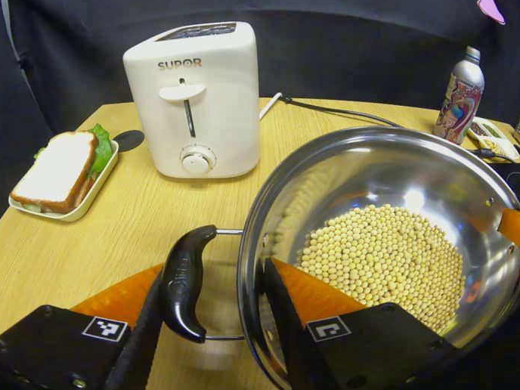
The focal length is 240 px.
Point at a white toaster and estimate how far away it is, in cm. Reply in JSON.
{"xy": [196, 103], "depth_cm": 18.5}
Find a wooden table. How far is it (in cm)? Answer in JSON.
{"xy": [82, 250], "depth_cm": 18.8}
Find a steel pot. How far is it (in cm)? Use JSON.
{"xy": [385, 167], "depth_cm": 18.5}
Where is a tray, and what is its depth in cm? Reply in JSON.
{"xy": [87, 204], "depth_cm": 22.2}
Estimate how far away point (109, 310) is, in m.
0.079
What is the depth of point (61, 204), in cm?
19.8
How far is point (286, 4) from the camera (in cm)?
36.4
